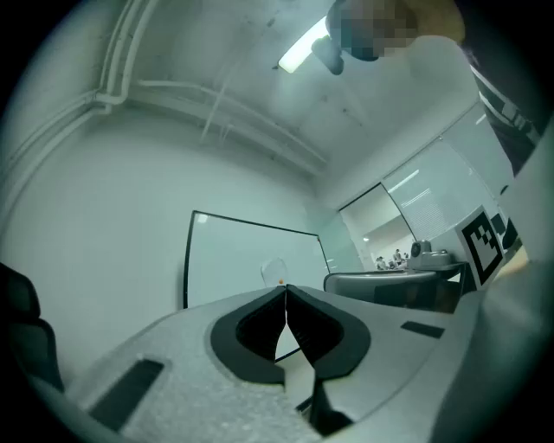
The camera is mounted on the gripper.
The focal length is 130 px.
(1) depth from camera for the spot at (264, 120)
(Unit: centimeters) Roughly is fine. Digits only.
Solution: 168
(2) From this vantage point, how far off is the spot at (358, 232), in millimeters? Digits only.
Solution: 2035
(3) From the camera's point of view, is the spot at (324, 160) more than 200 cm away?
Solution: yes
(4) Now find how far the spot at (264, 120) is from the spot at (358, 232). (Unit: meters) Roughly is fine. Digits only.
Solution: 2.35
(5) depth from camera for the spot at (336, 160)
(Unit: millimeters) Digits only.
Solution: 2431
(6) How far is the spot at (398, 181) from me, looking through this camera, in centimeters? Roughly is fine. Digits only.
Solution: 154
